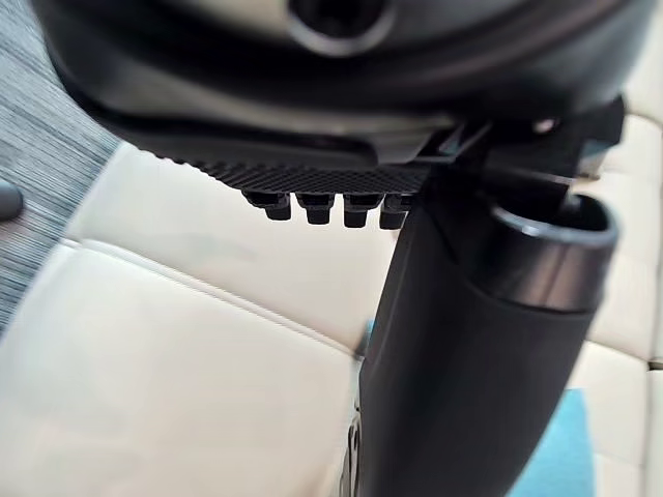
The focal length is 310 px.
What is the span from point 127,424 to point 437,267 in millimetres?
289

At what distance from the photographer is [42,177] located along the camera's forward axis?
0.484 m

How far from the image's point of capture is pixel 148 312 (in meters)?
0.249

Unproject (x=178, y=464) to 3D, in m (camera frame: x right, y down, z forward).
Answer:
(-0.143, 0.172, 0.263)

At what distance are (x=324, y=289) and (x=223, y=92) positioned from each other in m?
0.315

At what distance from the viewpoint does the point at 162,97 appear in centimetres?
4.6

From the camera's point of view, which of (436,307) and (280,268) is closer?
(436,307)

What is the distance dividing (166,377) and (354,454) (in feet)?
0.745

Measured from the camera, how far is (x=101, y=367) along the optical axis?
0.760ft

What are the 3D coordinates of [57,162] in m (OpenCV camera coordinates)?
(-0.466, -0.166, 0.494)

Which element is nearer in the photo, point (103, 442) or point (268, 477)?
point (103, 442)

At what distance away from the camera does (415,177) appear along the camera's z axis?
6.5cm

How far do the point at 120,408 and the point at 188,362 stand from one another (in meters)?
0.054

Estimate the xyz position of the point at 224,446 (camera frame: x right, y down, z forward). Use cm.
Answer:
(-11.4, 17.2, 29.0)

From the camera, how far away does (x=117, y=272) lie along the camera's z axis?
248 millimetres

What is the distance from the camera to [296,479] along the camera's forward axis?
1.178ft

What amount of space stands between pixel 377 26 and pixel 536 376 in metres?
0.051

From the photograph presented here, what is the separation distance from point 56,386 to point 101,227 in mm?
126

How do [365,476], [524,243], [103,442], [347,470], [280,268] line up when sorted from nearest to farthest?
[524,243]
[365,476]
[347,470]
[103,442]
[280,268]

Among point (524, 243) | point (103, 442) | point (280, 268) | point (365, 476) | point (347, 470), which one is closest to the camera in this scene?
point (524, 243)

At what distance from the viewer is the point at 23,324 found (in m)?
0.235

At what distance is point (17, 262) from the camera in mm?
470

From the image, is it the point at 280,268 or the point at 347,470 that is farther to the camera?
the point at 280,268
